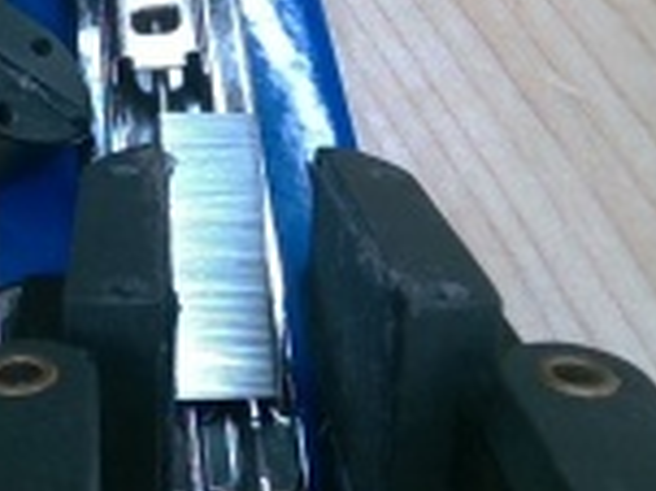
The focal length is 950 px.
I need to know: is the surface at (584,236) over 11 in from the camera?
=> No.
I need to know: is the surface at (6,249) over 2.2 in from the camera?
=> Yes.
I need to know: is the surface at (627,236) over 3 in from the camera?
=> Yes.
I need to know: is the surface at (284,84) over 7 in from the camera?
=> No.
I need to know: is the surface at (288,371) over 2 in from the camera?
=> Yes.
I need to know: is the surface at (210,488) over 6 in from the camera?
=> No.
